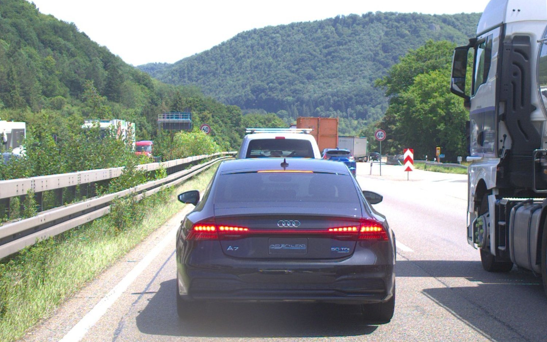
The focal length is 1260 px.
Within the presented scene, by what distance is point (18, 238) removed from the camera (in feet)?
40.6

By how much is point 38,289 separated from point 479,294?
4.76 metres

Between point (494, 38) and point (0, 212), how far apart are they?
6.61 meters

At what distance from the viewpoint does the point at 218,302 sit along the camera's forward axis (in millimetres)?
9728

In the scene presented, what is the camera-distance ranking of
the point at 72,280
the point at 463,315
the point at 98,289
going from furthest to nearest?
the point at 98,289
the point at 72,280
the point at 463,315

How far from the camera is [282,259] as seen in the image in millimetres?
9747

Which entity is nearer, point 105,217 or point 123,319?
point 123,319

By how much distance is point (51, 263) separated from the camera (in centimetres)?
1239

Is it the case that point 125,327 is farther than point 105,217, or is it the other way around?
point 105,217

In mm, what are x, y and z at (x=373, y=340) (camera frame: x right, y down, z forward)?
(806, 1353, 10113)

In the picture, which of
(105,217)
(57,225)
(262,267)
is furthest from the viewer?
(105,217)

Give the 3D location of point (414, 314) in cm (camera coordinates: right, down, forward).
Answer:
(132, 134, 1179)

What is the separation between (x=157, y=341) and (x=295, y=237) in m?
1.36

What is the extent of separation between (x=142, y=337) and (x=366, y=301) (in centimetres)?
191

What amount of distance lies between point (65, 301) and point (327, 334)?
2.82 meters

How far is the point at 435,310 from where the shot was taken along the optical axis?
12087 mm

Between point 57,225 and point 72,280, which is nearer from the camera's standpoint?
point 72,280

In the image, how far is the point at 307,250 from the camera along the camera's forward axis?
9.78 metres

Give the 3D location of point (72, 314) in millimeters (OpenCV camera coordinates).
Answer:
(-1846, 1309, 11500)

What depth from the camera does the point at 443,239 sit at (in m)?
21.6

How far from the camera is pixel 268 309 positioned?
9569mm

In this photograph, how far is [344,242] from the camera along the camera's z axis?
9725 millimetres

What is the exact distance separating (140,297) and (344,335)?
3.33 m
